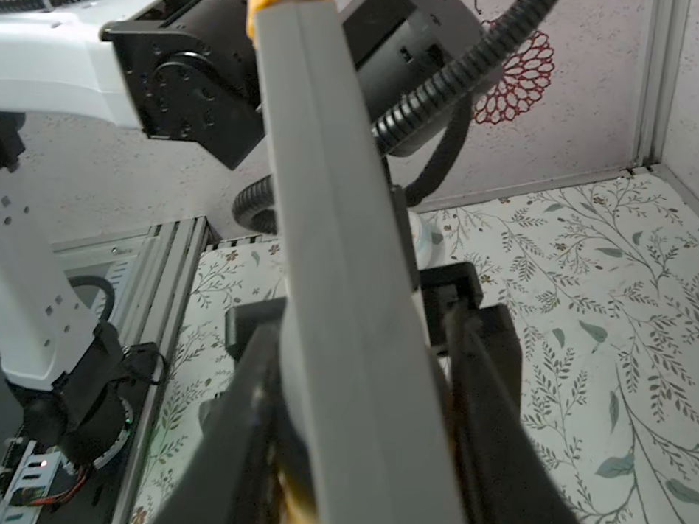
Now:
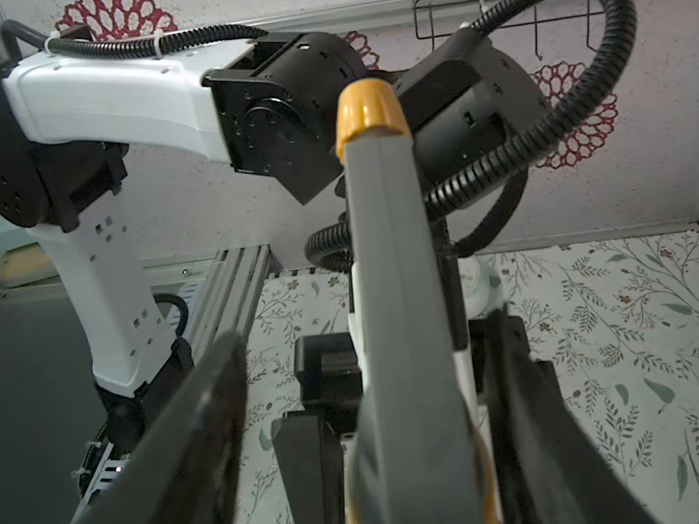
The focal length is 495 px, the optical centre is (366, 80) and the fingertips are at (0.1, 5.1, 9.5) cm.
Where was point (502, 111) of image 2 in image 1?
[441, 42]
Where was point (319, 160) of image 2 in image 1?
[244, 118]
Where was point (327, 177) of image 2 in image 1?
[254, 135]
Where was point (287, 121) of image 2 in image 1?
[205, 77]
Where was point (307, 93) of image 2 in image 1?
[227, 46]
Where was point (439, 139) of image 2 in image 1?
[377, 78]
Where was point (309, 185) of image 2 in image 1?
[235, 147]
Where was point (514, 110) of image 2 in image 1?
[453, 41]
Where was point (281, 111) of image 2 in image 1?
[196, 66]
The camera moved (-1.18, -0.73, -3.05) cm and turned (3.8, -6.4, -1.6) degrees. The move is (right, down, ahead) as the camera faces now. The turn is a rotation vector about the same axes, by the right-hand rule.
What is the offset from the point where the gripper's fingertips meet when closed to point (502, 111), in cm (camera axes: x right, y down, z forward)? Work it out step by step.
In image 1: (441, 42)
Lens distortion: small, but non-square pixels can throw off triangulation
Depth ≈ 21.1 cm
Right of the camera = (x − centre x) × depth / focal length = (502 − 366) × 21.1 / 495 = 5.8 cm
Down from the camera = (y − centre y) × depth / focal length = (111 − 80) × 21.1 / 495 = 1.3 cm
Offset = (right, down, depth) − fingertips = (5.8, 1.3, 21.1) − (0.1, 5.1, 9.5) = (5.7, -3.8, 11.6) cm
If I closed now, would that point be between the fingertips? no
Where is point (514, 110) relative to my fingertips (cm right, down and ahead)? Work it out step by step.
In image 1: (453, 41)
Lens distortion: small, but non-square pixels can throw off triangulation
Depth ≈ 21.6 cm
Right of the camera = (x − centre x) × depth / focal length = (514 − 366) × 21.6 / 495 = 6.5 cm
Down from the camera = (y − centre y) × depth / focal length = (110 − 80) × 21.6 / 495 = 1.3 cm
Offset = (right, down, depth) − fingertips = (6.5, 1.3, 21.6) − (0.1, 5.1, 9.5) = (6.4, -3.8, 12.1) cm
If I closed now, would that point be between the fingertips? no
